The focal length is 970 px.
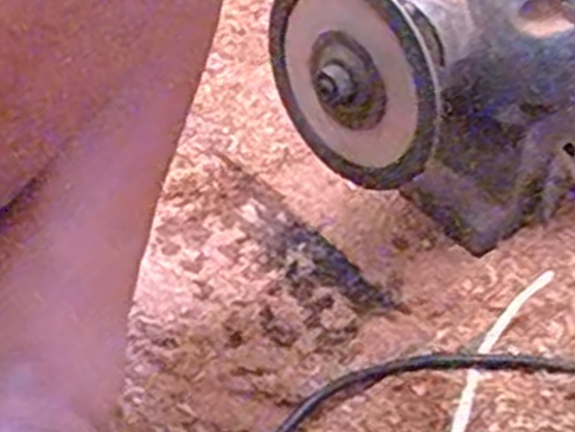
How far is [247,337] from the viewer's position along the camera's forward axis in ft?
1.789

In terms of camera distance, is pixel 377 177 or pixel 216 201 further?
pixel 216 201

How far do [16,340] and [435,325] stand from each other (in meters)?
0.320

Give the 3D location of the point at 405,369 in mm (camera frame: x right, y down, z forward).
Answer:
(63, 82, 529)

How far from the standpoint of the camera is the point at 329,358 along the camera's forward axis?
1.759ft

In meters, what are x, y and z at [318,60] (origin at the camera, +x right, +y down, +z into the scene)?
(0.016, -0.083, 0.517)

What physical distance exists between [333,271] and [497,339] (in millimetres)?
104

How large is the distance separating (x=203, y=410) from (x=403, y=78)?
0.649 ft

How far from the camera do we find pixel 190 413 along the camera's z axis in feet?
1.655

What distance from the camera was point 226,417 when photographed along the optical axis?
0.506 meters

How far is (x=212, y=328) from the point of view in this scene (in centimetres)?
54.7

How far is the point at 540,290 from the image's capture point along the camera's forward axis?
568mm

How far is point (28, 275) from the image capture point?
29.2 cm

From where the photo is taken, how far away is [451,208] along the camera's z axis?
0.632m

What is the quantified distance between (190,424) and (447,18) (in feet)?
0.836

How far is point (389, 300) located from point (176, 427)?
5.97 inches

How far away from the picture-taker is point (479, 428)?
500 millimetres

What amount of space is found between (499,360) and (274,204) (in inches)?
6.91

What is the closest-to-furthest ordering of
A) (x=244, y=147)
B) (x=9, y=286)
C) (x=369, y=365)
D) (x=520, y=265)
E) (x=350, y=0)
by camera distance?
(x=9, y=286), (x=350, y=0), (x=369, y=365), (x=520, y=265), (x=244, y=147)

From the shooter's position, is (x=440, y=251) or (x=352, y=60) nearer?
(x=352, y=60)

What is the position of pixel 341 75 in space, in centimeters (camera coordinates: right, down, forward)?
(2.8, -7.3, 50.8)

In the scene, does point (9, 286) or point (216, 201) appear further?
point (216, 201)

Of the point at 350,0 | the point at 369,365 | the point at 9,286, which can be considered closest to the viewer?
the point at 9,286
